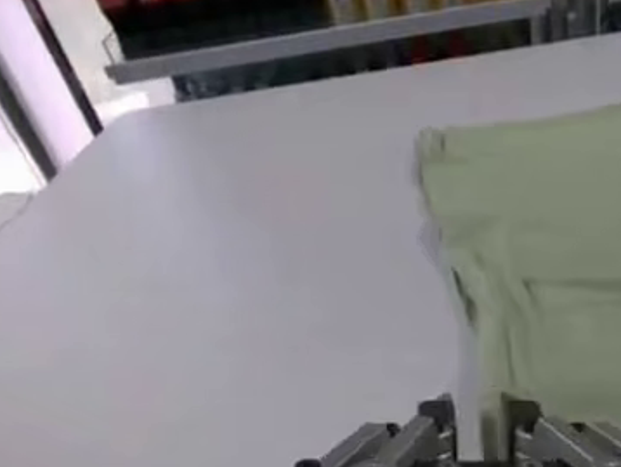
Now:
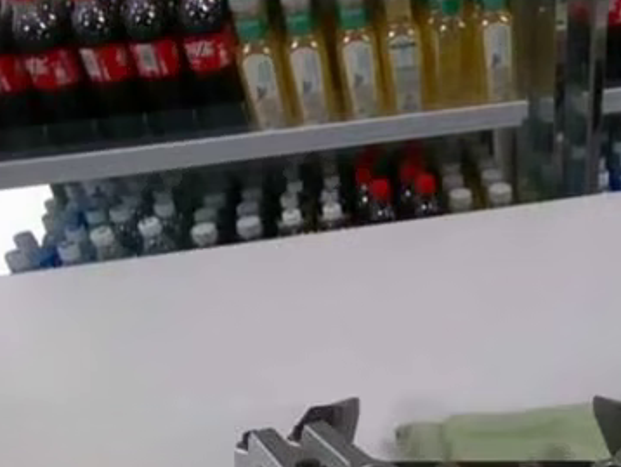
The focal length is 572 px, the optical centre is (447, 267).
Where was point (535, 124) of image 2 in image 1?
[556, 13]
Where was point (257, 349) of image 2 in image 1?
[350, 119]
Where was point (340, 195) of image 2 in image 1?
hidden
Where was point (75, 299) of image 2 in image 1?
[247, 106]
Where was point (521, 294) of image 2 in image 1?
[494, 91]
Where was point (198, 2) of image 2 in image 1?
out of view
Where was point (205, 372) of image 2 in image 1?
[324, 128]
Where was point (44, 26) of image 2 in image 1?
out of view
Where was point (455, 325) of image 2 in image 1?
[454, 105]
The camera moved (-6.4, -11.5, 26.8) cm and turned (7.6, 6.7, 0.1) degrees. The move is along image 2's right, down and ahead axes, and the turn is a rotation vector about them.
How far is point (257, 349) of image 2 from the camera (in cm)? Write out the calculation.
In image 1: (350, 119)
Lens distortion: small
With the camera's turn undone = (350, 119) rotated by (-7.6, -6.7, -0.1) degrees = (283, 195)
Shift in y = 195 − 349 = -154 px
Pixels from centre = 195 − 267 = -72 px
Depth = (focal length × move down − pixels from centre × move ahead) ÷ shift = (572 × (-11.5) − (-72) × 26.8) ÷ (-154) = (-6578 − (-1929.6)) ÷ (-154) = -4648.4 ÷ (-154) = 30.2 cm
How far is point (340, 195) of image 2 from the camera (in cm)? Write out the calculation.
In image 1: hidden, so can't triangulate
Depth ≈ 103.4 cm
